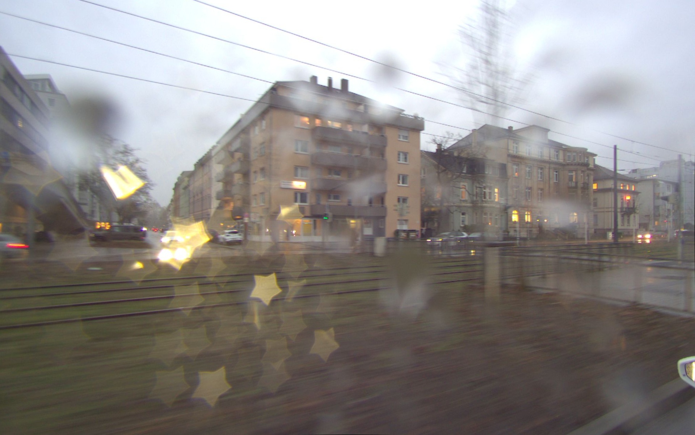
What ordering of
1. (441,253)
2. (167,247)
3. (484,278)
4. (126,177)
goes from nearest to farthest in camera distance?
(484,278), (441,253), (126,177), (167,247)

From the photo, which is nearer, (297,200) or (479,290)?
(479,290)

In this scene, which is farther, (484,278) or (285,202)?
(285,202)

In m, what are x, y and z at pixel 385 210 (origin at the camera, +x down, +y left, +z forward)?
(-1.09, -4.31, 43.74)

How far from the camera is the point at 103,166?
3062 cm

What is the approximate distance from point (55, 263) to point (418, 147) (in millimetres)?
40421

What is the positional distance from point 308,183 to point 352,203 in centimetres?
549

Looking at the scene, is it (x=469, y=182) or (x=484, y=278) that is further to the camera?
(x=469, y=182)

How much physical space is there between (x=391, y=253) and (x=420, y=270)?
715cm

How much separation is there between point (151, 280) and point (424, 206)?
4395 cm

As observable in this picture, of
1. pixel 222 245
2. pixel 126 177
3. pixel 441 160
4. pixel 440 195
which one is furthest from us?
pixel 440 195

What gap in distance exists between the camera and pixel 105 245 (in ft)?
99.0

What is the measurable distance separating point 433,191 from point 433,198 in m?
1.04

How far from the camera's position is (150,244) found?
108 feet

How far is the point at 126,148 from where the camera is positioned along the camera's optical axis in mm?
31087

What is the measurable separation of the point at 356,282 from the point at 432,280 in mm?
2199

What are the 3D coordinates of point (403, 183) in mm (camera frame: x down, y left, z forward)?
(-4417, -6840, 45403)

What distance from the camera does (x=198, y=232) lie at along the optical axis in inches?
2002

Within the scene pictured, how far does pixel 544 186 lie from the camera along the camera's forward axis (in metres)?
64.2

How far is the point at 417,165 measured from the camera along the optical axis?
46.8 metres

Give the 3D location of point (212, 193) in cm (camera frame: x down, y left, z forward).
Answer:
(-480, 2529, 6543)

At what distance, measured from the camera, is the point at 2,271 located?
1152 cm

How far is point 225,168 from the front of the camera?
56964mm
